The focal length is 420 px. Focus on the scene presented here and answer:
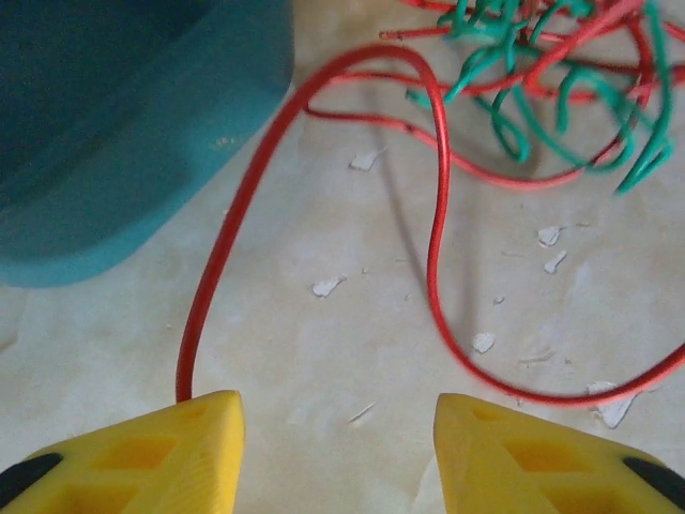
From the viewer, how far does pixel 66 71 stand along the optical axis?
174mm

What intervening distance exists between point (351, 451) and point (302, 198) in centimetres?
8.7

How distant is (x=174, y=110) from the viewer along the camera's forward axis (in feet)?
0.33

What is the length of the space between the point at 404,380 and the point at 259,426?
0.05 metres

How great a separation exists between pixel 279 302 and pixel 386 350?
39 mm

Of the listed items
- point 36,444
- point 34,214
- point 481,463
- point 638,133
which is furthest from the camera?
point 638,133

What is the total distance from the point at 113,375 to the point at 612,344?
16.2 cm

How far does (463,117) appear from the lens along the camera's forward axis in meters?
0.17

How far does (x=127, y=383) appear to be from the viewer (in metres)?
0.13

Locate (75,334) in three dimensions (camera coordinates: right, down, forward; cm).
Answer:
(-8.7, 2.5, 13.9)

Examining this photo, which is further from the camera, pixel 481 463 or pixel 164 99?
pixel 164 99

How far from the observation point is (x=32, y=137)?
6.41 inches

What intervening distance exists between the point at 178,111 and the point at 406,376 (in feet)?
0.33

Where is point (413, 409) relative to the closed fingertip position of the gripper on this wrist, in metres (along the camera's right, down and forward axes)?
(0.023, 0.012, 0.036)

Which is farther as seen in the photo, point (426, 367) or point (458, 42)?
point (458, 42)

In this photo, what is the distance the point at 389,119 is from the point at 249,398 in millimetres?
116

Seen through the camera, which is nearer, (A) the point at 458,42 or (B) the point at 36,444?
(B) the point at 36,444

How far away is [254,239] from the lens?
0.15 meters

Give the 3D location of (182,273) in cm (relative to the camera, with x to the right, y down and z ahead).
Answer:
(-5.3, 0.5, 14.6)

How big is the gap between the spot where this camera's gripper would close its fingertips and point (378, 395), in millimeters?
41

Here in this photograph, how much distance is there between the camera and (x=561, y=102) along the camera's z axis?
16.7 cm

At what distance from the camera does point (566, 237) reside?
149mm

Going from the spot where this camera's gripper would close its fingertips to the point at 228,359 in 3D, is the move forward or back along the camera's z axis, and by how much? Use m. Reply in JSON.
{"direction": "forward", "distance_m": 0.042}

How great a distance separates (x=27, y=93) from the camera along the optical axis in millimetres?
170

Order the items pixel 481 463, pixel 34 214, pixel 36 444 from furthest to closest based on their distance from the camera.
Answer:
pixel 36 444
pixel 34 214
pixel 481 463

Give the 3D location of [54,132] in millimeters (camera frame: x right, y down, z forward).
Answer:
(-110, -50, 163)

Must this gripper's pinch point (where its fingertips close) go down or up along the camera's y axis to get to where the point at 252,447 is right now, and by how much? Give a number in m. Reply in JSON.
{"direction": "down", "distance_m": 0.022}
